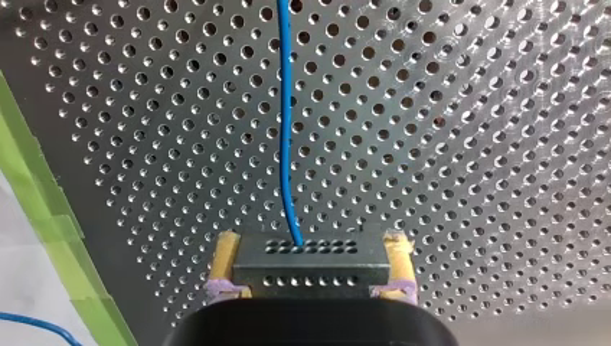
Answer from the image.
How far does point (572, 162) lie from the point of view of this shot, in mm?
320 millimetres
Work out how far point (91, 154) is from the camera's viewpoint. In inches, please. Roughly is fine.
14 inches
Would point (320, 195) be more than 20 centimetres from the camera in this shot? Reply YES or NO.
YES
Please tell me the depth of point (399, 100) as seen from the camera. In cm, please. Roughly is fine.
31 centimetres
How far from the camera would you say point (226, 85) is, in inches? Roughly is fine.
12 inches
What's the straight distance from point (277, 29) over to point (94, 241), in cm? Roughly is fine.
25 centimetres
